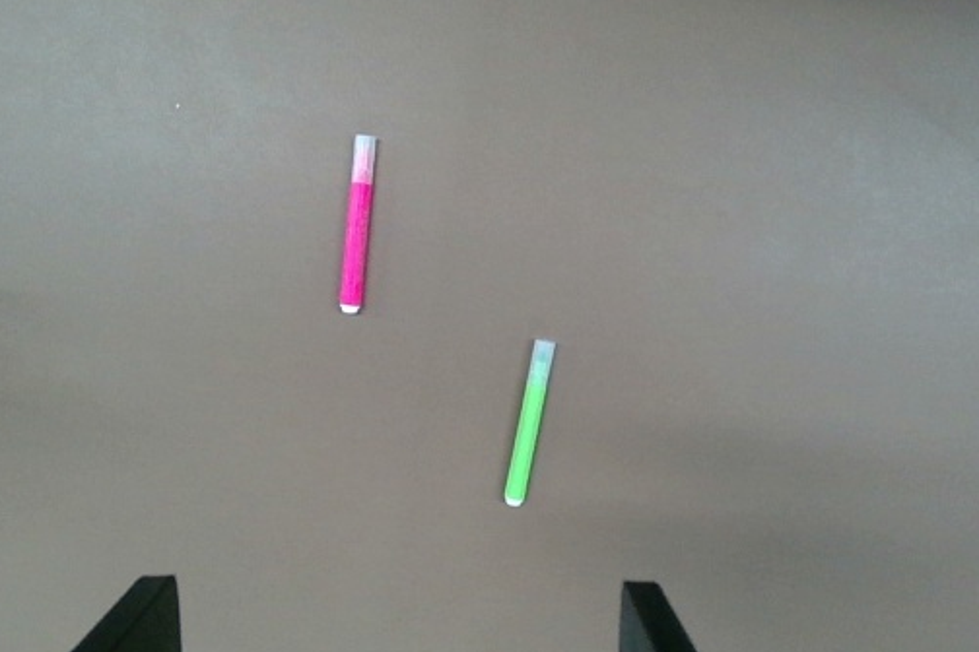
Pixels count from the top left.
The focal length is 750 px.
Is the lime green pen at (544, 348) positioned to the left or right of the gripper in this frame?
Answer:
right
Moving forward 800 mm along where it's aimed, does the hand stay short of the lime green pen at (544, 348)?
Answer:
no
